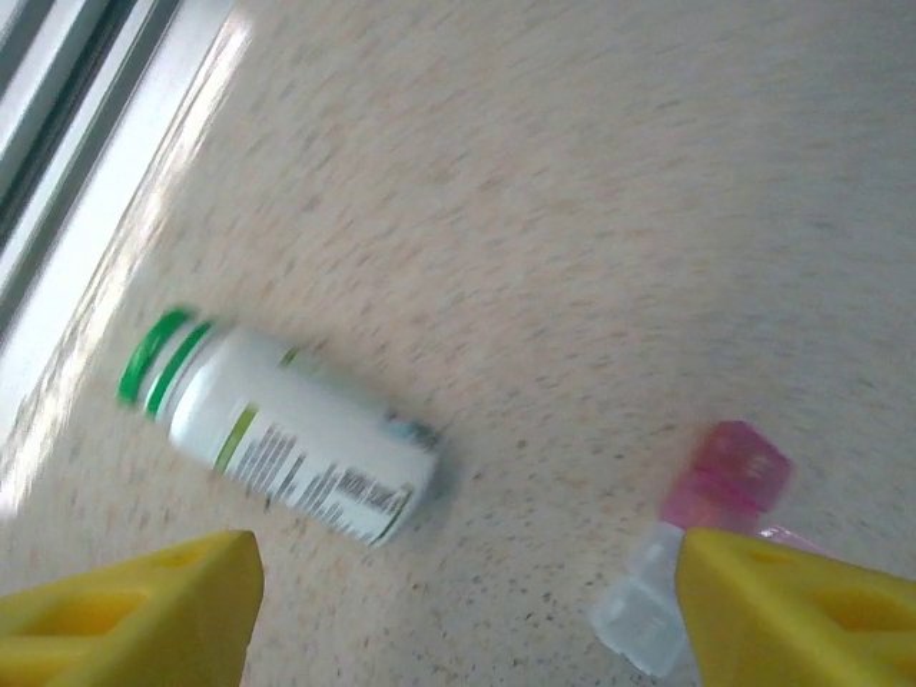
Q: Estimate how far the pink vial sits to the left or right of the gripper tips. A rough figure will do. Answer in a sentence.
A: My estimate is 113 millimetres to the right.
Q: For the next grasp on the white bottle, shift left or shift right? Answer in a sentence.
A: It's left for the white bottle.
Q: How far ahead of the fingertips is the white bottle, measured along the gripper's pointing direction? A rough figure will do. Tell me briefly.
A: About 82 millimetres along the axis.
Q: From where this photo was taken, how far away is the pink vial? A rough figure will do. Tell me briefly.
A: 249 millimetres or so.
